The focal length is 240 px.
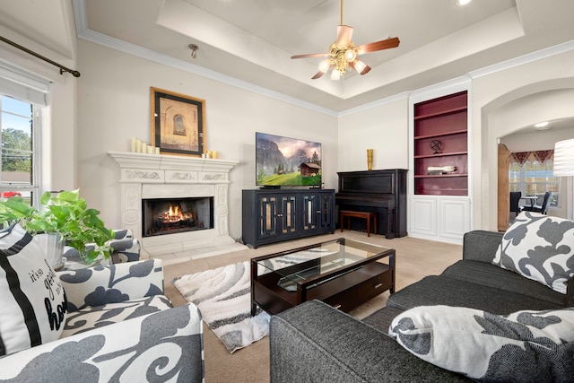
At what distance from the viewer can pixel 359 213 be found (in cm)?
479

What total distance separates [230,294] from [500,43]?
434 cm

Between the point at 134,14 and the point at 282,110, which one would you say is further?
the point at 282,110

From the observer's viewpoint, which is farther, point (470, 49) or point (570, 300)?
point (470, 49)

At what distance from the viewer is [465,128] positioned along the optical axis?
4215 millimetres

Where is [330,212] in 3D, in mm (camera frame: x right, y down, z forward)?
(855, 405, 4777)

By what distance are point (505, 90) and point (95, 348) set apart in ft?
16.8

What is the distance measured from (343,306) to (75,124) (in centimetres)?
335

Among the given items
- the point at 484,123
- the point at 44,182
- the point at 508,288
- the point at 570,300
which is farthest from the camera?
the point at 484,123

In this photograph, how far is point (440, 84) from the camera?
427 cm

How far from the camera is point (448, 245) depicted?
4.00 m

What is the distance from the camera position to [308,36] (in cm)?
360

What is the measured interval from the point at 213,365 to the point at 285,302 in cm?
52

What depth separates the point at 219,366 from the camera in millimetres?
1338

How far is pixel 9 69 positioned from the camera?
1944 millimetres

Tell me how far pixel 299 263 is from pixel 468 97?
408 centimetres

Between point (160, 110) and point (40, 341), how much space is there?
3.31 meters

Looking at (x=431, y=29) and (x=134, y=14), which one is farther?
(x=431, y=29)

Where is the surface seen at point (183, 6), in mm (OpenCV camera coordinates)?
(-1246, -2223, 2924)

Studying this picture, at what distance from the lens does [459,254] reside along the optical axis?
345cm

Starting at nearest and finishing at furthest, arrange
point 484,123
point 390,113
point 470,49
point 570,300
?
point 570,300, point 470,49, point 484,123, point 390,113

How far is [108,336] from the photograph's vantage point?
654mm

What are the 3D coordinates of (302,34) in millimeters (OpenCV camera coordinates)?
(230, -2296, 3555)
